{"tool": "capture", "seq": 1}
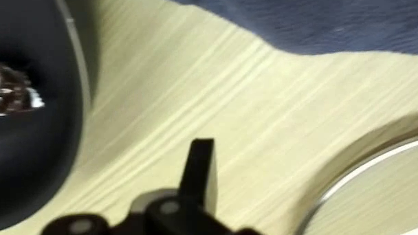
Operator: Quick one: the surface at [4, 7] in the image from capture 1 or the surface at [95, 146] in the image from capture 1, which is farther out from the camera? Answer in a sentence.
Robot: That would be the surface at [95, 146] in the image from capture 1.
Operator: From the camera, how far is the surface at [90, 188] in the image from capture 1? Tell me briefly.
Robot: Depth: 38cm.
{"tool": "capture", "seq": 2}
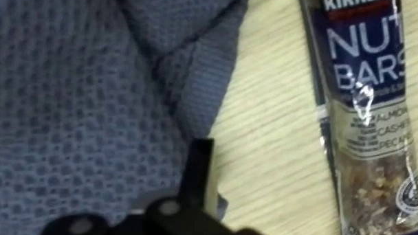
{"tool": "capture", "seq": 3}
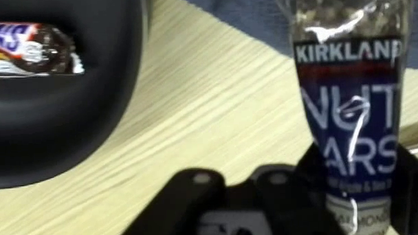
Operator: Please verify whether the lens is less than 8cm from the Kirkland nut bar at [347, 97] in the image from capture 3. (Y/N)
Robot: N
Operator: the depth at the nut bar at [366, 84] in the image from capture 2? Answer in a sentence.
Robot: Its depth is about 19cm.
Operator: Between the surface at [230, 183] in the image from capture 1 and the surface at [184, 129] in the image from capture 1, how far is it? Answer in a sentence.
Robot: I'd say 5cm.
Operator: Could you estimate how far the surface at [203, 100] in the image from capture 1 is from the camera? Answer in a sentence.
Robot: The depth is 31cm.
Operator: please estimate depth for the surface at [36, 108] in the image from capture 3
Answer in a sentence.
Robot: That's 36cm.
